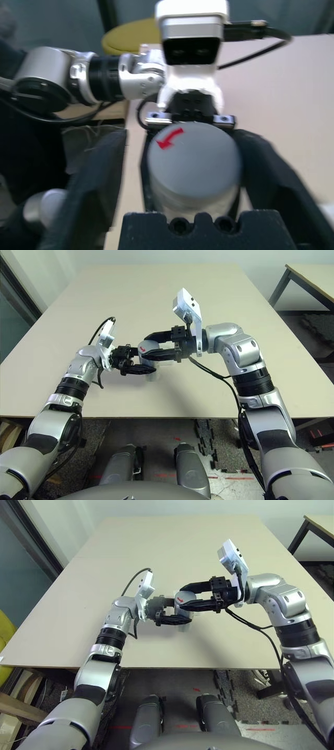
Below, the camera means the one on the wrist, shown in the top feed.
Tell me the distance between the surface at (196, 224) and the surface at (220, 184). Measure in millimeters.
~47 mm
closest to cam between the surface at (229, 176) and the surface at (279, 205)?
the surface at (279, 205)
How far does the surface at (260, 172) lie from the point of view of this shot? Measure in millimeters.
~95 mm
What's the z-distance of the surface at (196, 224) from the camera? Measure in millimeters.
~61 mm
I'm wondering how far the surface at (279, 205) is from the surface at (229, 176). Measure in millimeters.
~29 mm
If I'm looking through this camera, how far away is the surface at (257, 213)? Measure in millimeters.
~64 mm
